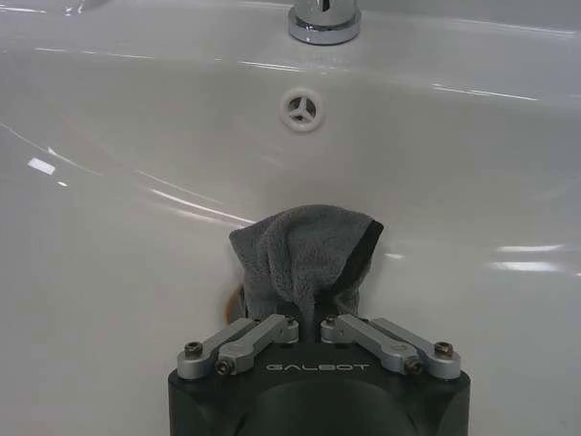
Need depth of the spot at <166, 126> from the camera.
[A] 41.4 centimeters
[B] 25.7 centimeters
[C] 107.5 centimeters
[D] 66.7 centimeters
B
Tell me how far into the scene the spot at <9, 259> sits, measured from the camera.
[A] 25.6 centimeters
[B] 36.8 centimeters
A
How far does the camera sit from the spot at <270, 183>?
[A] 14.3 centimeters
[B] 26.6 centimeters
B
